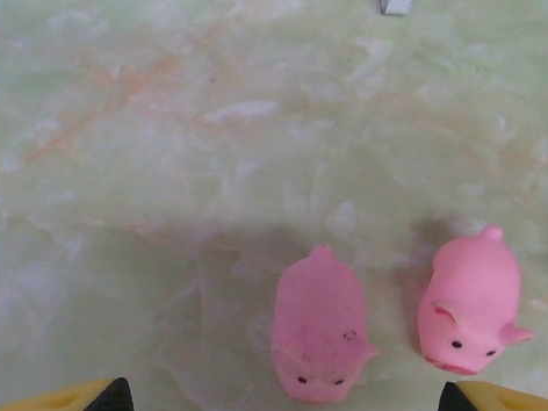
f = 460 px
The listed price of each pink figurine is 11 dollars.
How far is the table at <85, 128> from where the picture was taken (millimetres)? Digits only.

184

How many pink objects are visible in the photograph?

There are two pink objects visible.

How far is the pink pigs at <319, 339> from where the picture was taken (millimetres)? Digits only.

138

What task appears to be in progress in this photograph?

Picking up toy pigs

How far should the jaws open to grab the pink pigs at <319, 339> (millimetres)? Digits only.

31

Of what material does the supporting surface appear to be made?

The surface appears to be made of marble or a marble-like stone.

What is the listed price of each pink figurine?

11 dollars

